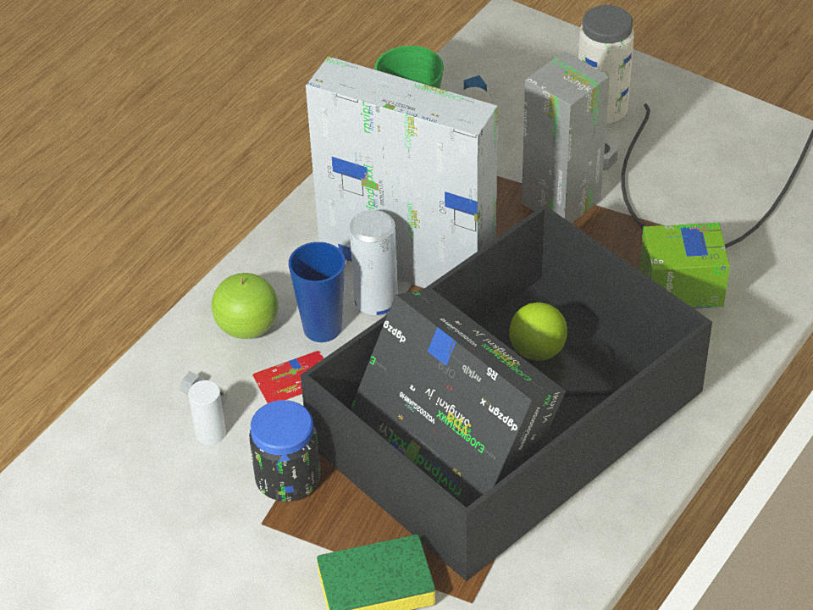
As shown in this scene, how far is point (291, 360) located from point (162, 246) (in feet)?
3.710

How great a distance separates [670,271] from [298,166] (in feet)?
4.399

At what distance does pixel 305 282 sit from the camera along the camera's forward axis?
2125 mm

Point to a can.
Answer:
(373, 261)

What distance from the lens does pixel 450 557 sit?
197.2 cm

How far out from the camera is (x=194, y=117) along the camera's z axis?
3.502m

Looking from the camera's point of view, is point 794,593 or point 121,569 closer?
point 794,593

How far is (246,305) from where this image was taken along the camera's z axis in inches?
85.33

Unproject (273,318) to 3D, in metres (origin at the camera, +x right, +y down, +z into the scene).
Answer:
(-0.157, 0.017, 2.196)

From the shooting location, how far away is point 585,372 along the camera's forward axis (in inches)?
84.75

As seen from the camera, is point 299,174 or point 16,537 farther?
point 299,174

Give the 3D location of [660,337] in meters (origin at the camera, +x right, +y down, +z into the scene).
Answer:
(0.294, 0.038, 2.138)

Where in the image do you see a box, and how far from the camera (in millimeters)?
(688, 262), 2184 millimeters

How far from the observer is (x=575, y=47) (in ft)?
8.442

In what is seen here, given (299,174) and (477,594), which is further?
(299,174)

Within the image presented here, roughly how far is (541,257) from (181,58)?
1566mm

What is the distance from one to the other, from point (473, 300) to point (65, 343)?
1.147m

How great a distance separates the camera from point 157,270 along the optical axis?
3231 millimetres

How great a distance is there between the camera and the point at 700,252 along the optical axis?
219.4 centimetres
